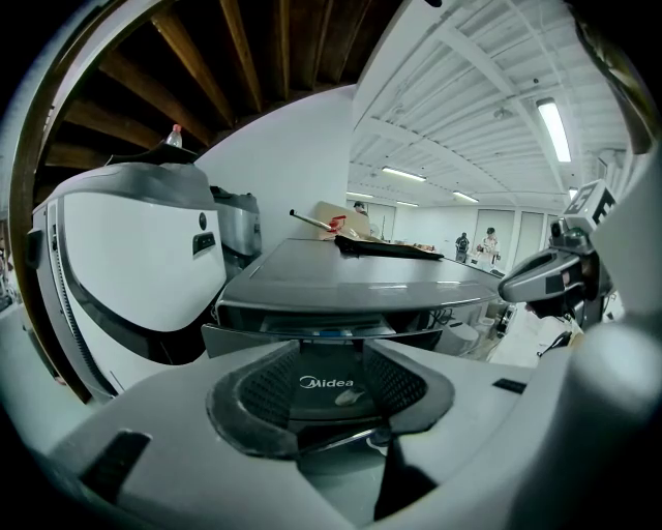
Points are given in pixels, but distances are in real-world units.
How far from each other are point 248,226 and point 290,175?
2.325 ft

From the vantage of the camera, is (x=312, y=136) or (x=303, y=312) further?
(x=312, y=136)

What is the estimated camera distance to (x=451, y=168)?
253.3cm

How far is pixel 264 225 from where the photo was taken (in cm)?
138.3

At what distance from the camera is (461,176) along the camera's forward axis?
2.73 metres

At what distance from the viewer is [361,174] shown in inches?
144.92

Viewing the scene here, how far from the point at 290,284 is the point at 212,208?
0.51 m

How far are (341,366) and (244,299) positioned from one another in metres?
0.10

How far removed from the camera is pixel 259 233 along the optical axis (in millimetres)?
1100

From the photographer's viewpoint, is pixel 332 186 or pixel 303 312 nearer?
pixel 303 312

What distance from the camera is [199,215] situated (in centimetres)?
35.8

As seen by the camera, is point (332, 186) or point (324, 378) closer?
point (324, 378)

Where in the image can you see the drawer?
[332,334]

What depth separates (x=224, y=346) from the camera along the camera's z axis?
0.10 meters

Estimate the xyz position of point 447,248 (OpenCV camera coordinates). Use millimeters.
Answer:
(4116, -566, 4822)

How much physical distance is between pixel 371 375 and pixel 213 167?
1.77m

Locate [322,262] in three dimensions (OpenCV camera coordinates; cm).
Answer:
(-1.8, -0.4, 28.6)

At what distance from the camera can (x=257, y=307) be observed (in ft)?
0.42
